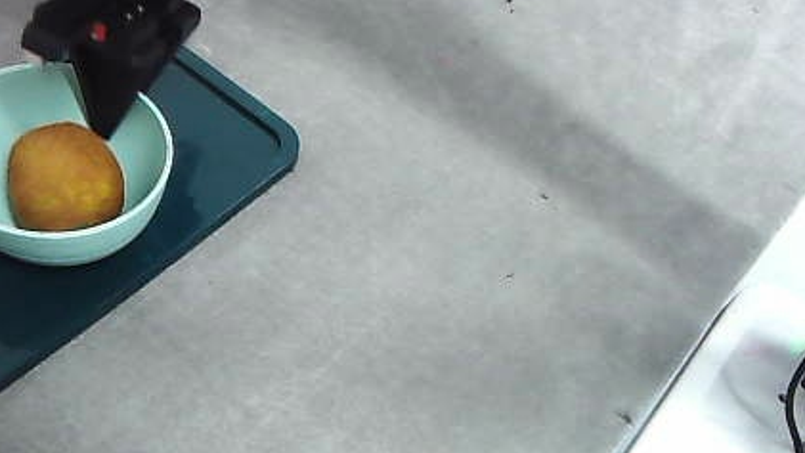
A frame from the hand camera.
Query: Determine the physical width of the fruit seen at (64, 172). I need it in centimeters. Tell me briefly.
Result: About 5.9 centimeters.
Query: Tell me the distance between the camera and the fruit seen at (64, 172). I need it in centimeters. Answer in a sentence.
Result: The fruit seen at (64, 172) sits about 45.2 centimeters away.
